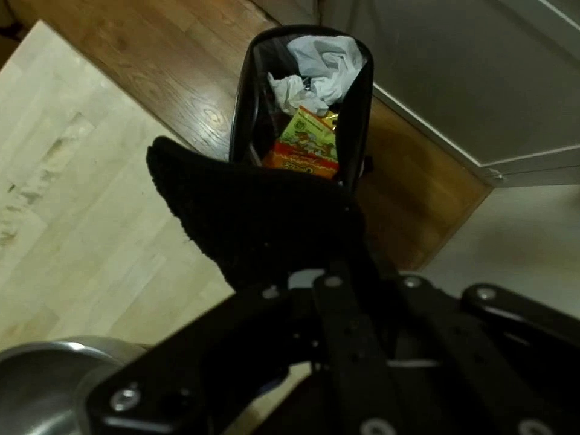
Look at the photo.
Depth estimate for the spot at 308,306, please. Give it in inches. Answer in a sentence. The distance between the lens and the spot at 308,306 is 4.9 inches.
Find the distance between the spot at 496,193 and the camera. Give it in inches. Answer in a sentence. The depth at the spot at 496,193 is 48.9 inches.
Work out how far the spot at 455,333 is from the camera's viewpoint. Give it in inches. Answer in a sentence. The distance between the lens and the spot at 455,333 is 3.9 inches.
